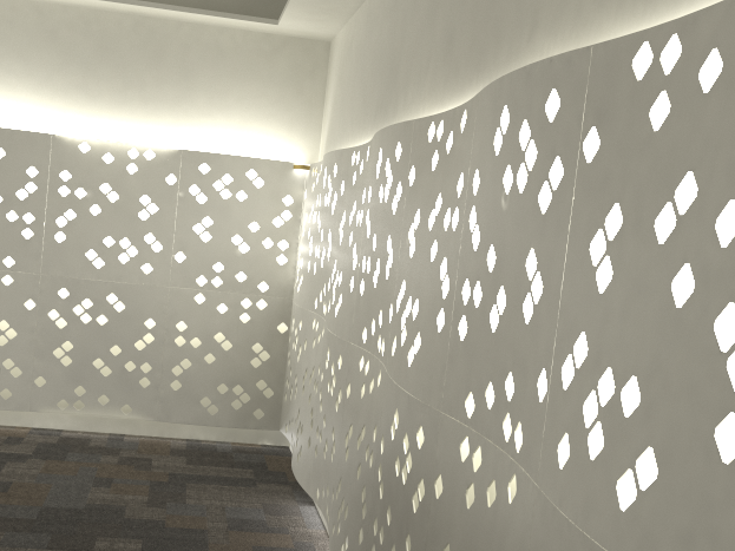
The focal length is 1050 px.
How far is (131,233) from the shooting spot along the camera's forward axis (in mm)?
4919

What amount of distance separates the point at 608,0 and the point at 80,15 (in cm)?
380

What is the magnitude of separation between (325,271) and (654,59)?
9.31ft

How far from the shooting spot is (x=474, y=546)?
1.86 m

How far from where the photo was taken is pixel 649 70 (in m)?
1.37

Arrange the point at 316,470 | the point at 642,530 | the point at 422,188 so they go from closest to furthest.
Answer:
1. the point at 642,530
2. the point at 422,188
3. the point at 316,470

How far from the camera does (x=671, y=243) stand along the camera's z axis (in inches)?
48.3

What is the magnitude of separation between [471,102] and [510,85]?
1.22 feet

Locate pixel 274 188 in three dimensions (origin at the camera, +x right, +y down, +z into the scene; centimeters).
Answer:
(-45, -42, 502)

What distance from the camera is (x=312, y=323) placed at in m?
4.38

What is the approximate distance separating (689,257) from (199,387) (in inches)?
159

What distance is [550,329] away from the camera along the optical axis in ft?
5.18

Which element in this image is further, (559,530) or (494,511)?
(494,511)

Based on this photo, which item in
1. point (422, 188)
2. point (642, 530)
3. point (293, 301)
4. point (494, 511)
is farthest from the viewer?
point (293, 301)

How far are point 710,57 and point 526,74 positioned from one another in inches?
21.8

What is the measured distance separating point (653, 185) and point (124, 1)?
155 inches

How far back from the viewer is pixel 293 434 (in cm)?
465

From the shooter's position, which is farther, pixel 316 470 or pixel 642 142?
pixel 316 470

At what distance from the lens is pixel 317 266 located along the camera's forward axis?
4.34 meters

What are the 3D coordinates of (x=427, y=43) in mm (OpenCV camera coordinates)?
(168, -651, 2976)

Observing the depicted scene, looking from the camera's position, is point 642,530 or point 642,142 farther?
point 642,142

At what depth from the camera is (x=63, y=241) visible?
4.87 metres

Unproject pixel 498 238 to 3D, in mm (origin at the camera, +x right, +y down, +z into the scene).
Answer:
(233, -65, 1876)
